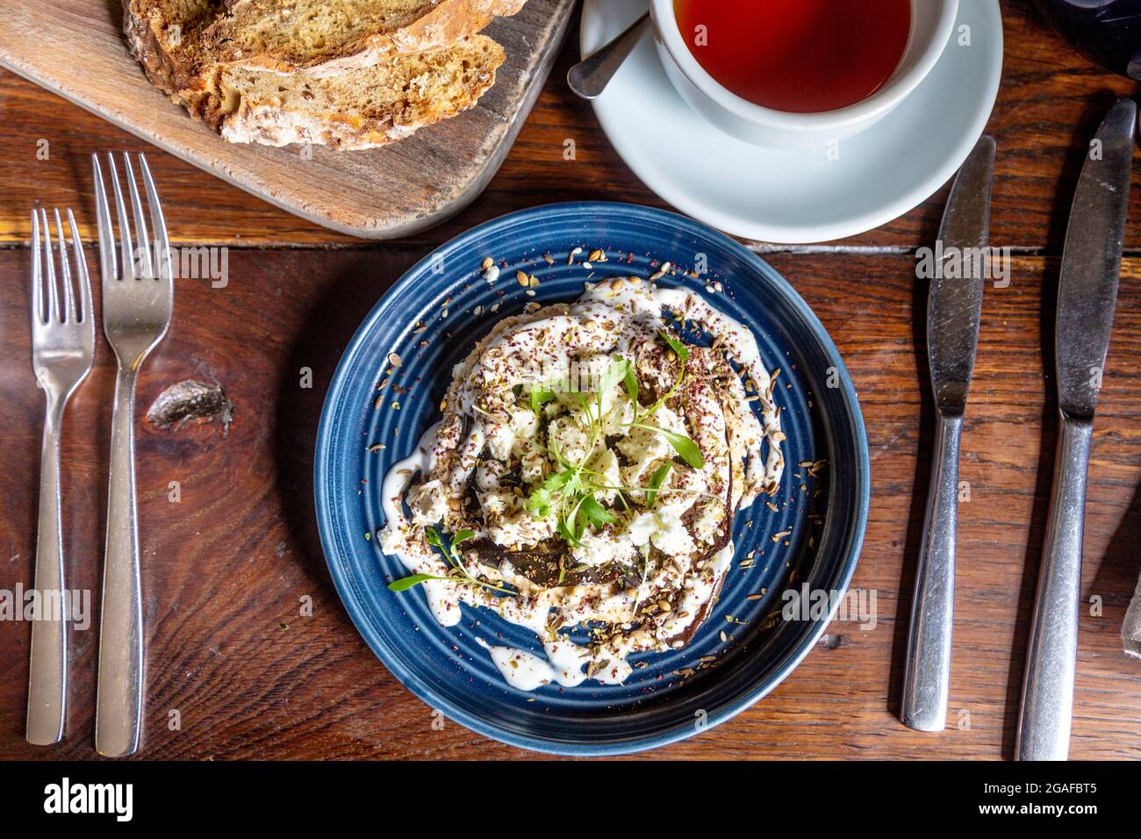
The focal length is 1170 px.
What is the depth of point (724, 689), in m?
0.390
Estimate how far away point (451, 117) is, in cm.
38.6
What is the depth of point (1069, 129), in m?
0.411
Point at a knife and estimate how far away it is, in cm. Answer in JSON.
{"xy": [1079, 428], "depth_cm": 40.0}
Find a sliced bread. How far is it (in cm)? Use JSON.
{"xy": [352, 97], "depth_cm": 38.1}
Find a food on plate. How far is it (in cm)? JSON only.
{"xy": [588, 478], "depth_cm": 37.1}
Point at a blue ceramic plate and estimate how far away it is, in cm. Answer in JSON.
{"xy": [757, 568], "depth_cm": 39.9}
